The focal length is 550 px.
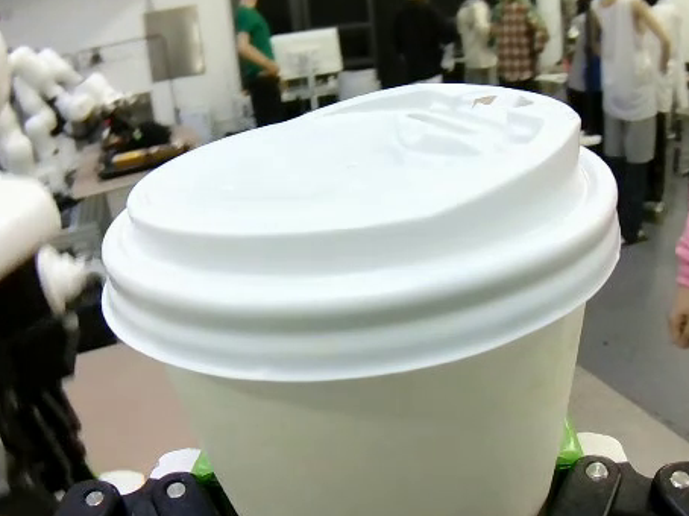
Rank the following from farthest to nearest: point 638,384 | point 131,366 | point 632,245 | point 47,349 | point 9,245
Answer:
1. point 632,245
2. point 638,384
3. point 131,366
4. point 47,349
5. point 9,245

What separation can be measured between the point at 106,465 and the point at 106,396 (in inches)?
6.00

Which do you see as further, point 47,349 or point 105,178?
point 105,178

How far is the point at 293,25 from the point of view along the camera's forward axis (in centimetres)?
612.4

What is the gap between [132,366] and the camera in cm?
82.0

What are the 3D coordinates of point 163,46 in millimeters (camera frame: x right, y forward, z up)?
(-2058, 5713, 2380)

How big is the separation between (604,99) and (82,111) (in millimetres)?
2743

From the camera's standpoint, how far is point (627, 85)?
270.4 centimetres

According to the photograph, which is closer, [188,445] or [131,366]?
[188,445]

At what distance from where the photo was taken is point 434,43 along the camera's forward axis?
13.723 ft

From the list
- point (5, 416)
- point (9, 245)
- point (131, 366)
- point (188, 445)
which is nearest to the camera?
point (9, 245)

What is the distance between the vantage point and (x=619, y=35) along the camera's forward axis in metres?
2.589

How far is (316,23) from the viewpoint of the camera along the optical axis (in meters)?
6.174

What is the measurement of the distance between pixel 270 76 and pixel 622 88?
2604mm

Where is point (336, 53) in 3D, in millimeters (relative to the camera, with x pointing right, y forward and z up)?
(-84, 4891, 1888)

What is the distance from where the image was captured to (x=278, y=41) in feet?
15.127

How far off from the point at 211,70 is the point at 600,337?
5254 millimetres

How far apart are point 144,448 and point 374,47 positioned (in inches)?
257.22

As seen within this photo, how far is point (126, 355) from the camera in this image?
2.787ft

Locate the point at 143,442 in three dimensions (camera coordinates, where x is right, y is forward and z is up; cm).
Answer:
(-26.0, 65.5, -23.7)

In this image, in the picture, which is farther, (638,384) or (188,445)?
(638,384)

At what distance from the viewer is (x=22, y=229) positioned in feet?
0.604

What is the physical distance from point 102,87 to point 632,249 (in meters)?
2.924
